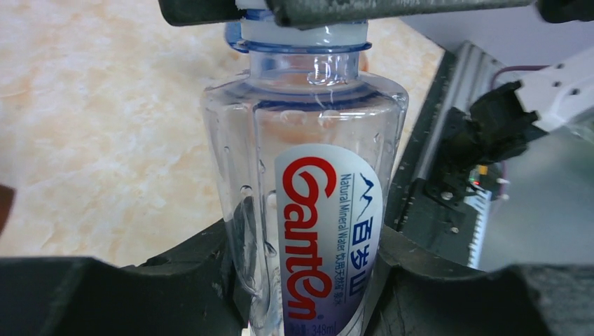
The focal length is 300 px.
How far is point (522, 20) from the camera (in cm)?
58.4
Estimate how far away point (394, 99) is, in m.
0.072
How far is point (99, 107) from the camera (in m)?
0.369
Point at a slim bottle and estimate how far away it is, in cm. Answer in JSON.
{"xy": [304, 118], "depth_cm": 6.2}
